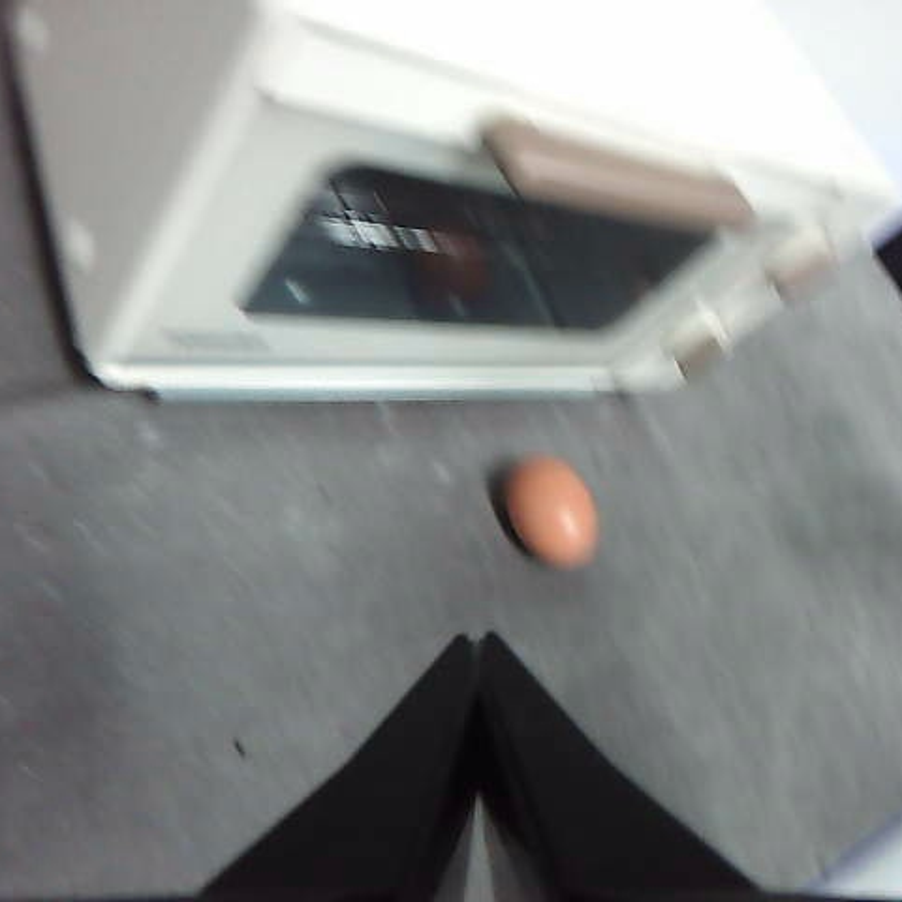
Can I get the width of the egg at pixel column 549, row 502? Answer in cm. Approx. 4.5 cm.
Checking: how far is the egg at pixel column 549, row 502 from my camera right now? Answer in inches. Approx. 17.1 in.
